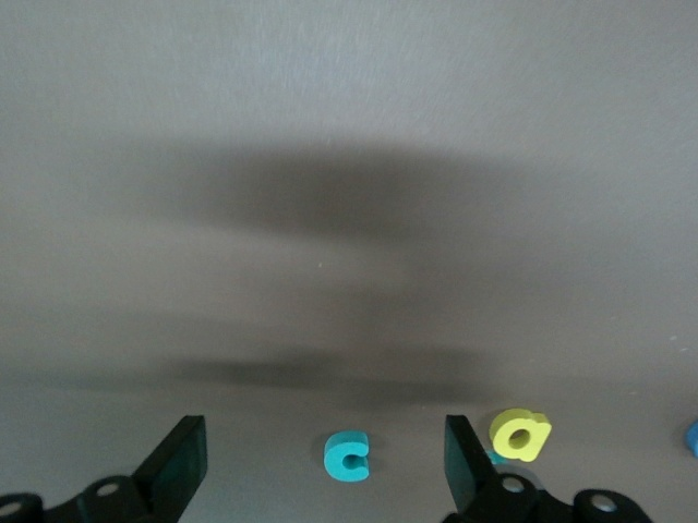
1. So how far away from us is the point at 63,201 in this picture (millimetres)? No need to be exact.
161
2. Find the real distance, not the image one, between the point at 63,201 and the point at 204,367. (in millimetres) No need to be exact.
88
3. Work out which of the point at 357,180 and the point at 540,451 is closer to the camera.
point at 357,180
